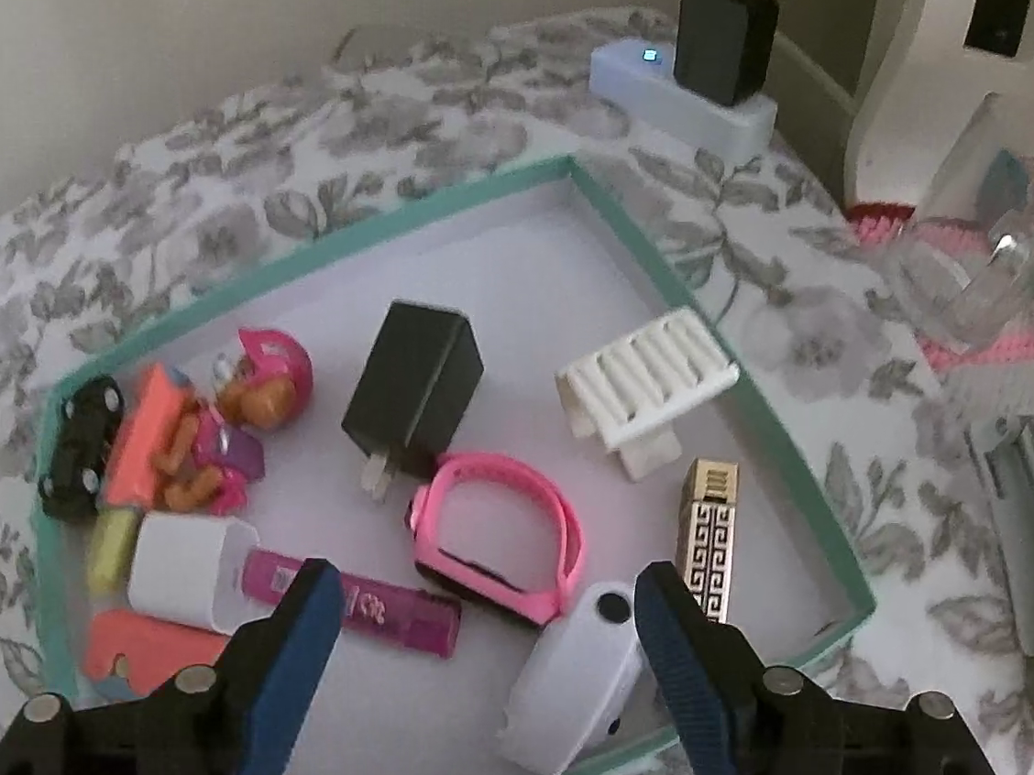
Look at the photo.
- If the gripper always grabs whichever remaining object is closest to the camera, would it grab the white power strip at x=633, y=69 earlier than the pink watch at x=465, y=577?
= no
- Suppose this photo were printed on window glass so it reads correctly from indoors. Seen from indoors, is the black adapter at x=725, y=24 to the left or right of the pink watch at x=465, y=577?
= right
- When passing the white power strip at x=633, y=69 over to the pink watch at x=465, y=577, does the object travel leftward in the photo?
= yes
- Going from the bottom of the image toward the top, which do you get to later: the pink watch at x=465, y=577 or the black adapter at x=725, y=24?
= the black adapter
